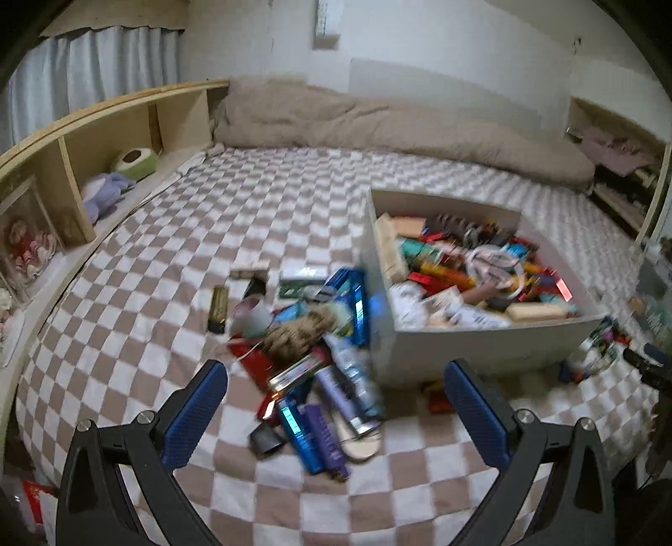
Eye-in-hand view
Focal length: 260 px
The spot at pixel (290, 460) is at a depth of 19.2 centimetres.
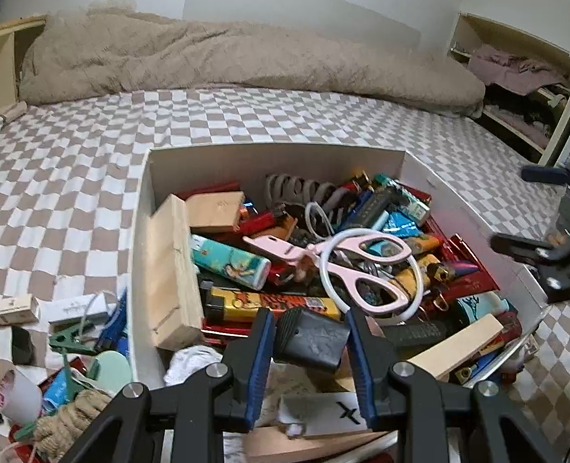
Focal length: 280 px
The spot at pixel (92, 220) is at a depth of 30.9 centimetres.
